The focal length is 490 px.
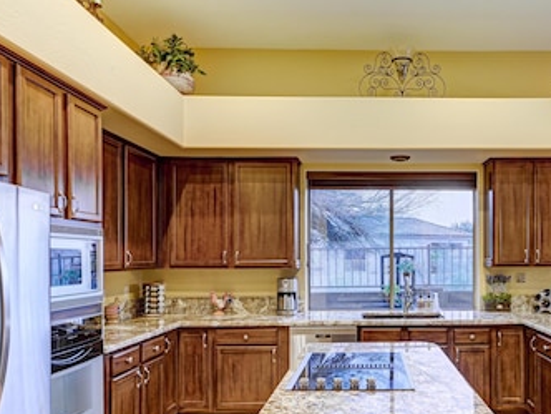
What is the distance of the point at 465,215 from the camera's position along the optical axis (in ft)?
15.7

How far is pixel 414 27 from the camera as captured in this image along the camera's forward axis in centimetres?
429

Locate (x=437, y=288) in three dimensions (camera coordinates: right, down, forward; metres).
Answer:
(1.69, 0.85, 4.80)

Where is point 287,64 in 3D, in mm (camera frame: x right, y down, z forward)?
(167, -1385, 5042)

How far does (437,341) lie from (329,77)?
2.76 meters

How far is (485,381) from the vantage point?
3825mm

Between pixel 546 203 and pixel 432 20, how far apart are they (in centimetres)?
194

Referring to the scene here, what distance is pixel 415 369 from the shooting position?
2.18m

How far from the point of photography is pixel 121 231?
4.26 meters

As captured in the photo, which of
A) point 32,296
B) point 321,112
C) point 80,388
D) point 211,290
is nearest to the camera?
point 32,296

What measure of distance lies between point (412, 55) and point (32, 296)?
3.70 metres

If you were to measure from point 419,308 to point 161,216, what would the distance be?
2.60 meters

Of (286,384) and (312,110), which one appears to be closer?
(286,384)

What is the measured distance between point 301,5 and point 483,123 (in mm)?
1781

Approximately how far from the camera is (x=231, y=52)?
5153 millimetres

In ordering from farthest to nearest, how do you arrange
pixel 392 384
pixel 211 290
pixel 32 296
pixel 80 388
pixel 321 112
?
1. pixel 211 290
2. pixel 321 112
3. pixel 80 388
4. pixel 32 296
5. pixel 392 384

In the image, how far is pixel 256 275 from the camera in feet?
16.5

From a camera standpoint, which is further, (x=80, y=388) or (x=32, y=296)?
(x=80, y=388)

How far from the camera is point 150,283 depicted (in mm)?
5109

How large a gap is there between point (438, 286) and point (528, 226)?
3.62 feet

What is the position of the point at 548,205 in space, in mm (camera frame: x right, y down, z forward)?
(2562, -30, 4197)

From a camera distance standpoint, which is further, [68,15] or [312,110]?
[312,110]

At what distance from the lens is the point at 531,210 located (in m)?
4.23
